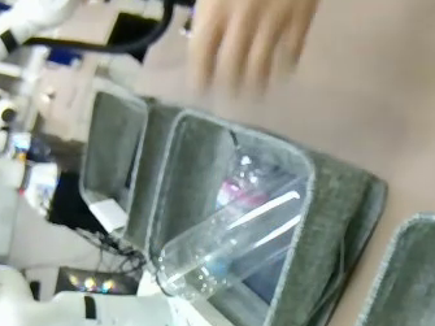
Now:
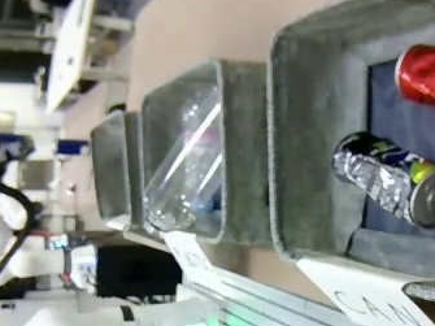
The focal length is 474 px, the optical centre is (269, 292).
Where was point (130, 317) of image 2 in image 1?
[92, 313]
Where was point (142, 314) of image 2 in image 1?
[104, 309]
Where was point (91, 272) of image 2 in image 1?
[47, 195]
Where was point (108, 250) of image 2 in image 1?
[71, 177]
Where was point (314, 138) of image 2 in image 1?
[397, 321]
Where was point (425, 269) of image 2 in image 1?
out of view
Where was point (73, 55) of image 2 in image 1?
out of view
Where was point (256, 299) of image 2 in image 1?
out of view
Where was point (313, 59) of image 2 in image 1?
out of view
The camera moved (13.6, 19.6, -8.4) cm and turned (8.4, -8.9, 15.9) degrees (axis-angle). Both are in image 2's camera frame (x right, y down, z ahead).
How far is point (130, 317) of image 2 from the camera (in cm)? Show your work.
Same point in image 1: (92, 313)
Lens distortion: too large to triangulate
Estimated depth ~ 104.6 cm
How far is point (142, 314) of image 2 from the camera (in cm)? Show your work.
Same point in image 1: (104, 309)
Lens distortion: too large to triangulate
Estimated depth ~ 106.3 cm
